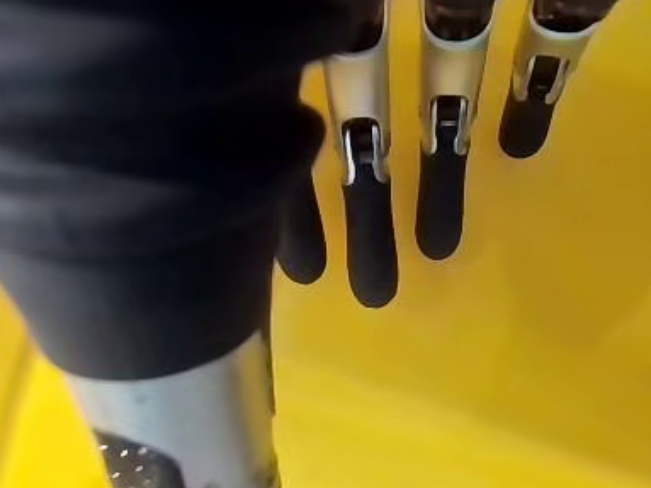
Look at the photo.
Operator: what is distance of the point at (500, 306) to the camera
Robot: 17 centimetres
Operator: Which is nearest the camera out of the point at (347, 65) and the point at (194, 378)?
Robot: The point at (194, 378)
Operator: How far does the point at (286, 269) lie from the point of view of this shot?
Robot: 15 centimetres
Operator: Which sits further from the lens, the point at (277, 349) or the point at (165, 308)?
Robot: The point at (277, 349)
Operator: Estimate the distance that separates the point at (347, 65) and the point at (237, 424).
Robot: 8 centimetres
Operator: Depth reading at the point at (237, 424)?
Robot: 7 centimetres
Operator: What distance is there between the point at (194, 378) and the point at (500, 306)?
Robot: 13 centimetres
